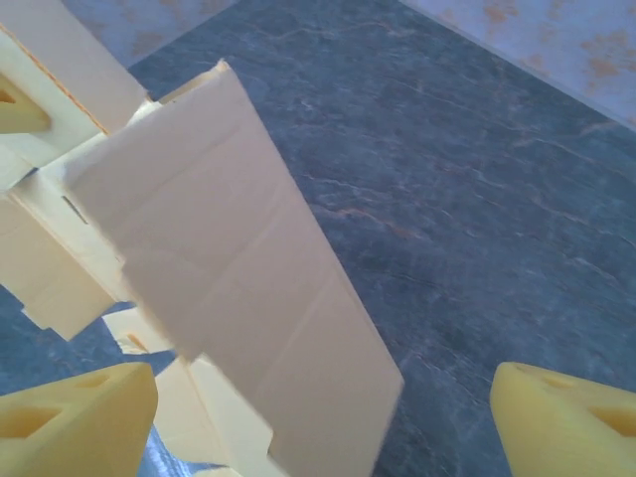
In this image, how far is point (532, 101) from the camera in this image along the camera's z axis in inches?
16.97

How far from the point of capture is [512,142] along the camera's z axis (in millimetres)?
410

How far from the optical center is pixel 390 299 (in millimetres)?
356

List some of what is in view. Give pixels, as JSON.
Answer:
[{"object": "card", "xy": [230, 268]}]

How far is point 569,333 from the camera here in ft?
1.029

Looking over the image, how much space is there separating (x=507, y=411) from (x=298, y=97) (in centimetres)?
47.6

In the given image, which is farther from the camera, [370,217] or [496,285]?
[370,217]

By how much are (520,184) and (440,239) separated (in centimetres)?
10.1

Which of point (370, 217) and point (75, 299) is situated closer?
point (75, 299)

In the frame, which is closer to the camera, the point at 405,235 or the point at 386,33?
the point at 405,235

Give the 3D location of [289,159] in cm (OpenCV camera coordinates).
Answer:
(-3.8, -8.9, 45.7)

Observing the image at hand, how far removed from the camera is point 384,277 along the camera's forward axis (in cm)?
36.7

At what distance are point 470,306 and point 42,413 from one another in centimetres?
32.5

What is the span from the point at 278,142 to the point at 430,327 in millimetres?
278

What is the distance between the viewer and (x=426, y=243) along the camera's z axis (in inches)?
14.74

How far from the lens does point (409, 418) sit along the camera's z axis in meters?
0.307

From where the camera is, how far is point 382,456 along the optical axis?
11.74 inches

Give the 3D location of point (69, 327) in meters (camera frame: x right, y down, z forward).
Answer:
(-0.166, 0.060, 0.252)
